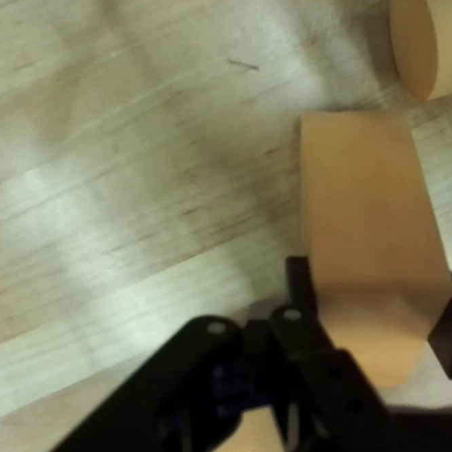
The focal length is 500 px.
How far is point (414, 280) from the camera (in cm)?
13.2
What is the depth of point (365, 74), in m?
0.178
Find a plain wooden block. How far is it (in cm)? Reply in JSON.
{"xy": [372, 237], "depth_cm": 13.9}
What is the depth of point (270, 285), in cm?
19.2
